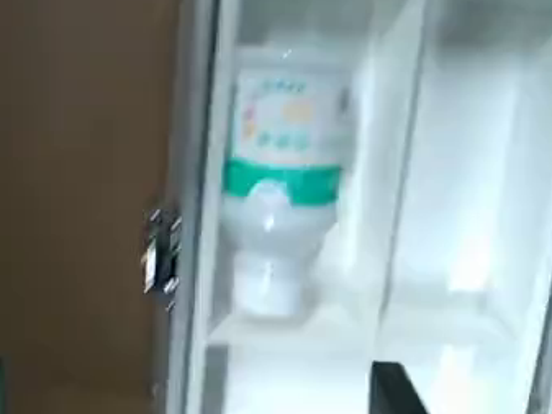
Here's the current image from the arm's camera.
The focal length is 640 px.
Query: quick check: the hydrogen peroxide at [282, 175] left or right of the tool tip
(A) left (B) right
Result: (B)
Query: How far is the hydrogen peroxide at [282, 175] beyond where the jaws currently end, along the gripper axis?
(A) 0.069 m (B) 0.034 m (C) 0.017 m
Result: (A)
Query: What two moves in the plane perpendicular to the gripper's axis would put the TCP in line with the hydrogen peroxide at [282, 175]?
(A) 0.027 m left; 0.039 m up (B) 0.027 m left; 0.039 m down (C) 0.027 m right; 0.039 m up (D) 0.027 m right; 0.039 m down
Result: (C)
